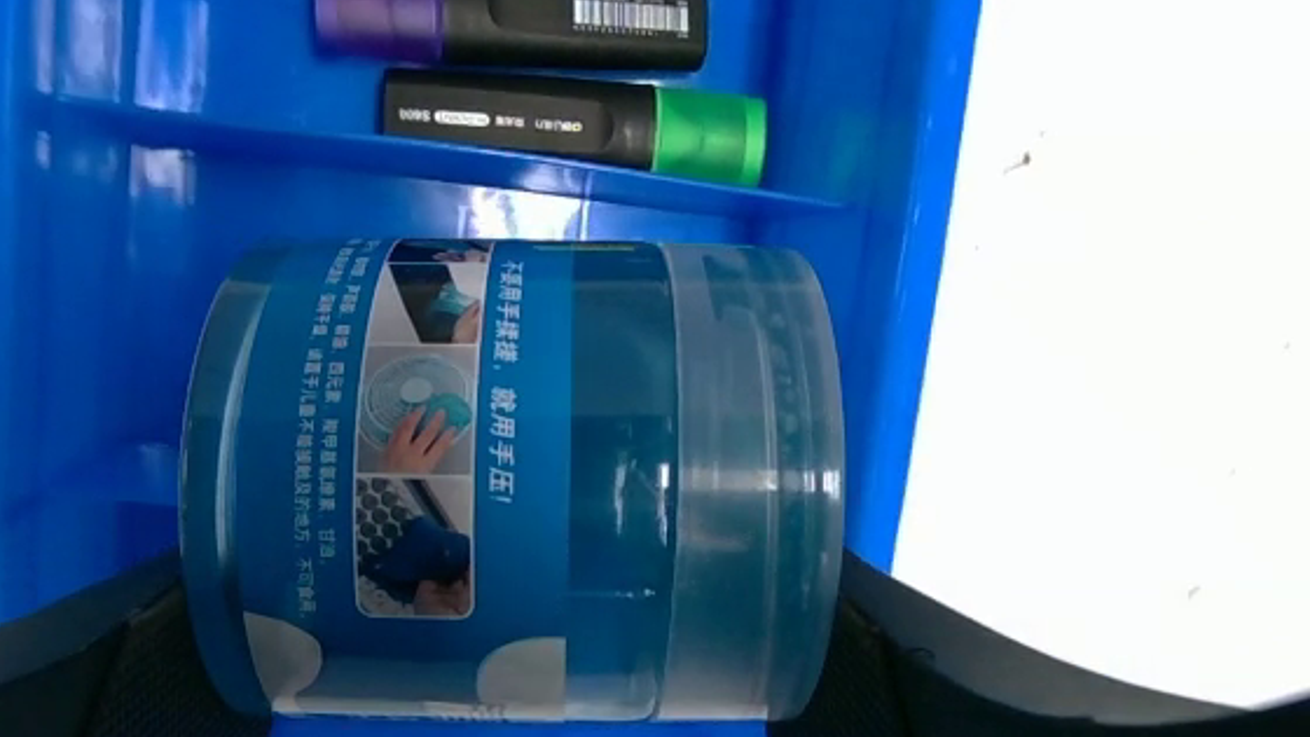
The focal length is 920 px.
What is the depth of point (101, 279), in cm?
22.4
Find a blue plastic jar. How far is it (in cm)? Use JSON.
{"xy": [522, 480], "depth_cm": 8.7}
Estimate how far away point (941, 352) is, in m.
0.297
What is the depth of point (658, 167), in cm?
25.0
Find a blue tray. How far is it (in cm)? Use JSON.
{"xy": [157, 122], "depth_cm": 19.7}
